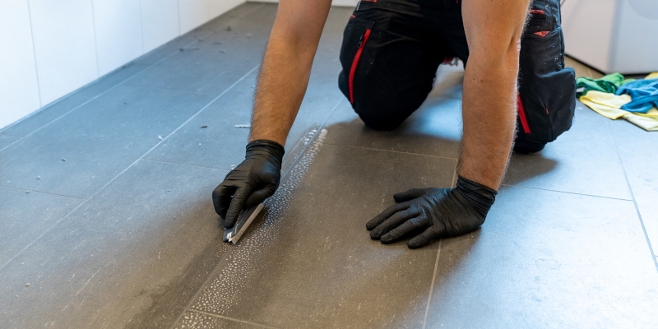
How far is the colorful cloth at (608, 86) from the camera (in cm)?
214.1
